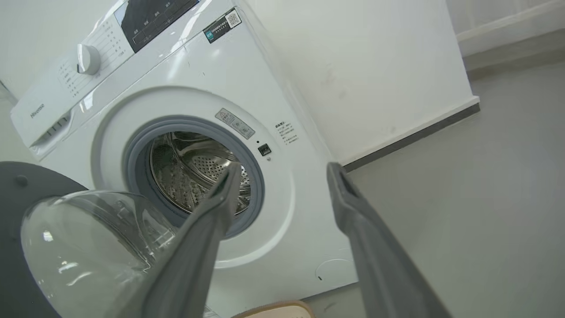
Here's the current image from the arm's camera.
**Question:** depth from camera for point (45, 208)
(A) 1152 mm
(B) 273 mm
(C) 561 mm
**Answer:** (B) 273 mm

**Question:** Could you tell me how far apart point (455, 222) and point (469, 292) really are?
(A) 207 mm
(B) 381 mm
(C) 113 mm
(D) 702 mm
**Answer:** (A) 207 mm

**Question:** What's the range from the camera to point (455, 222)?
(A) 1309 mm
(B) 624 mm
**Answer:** (B) 624 mm

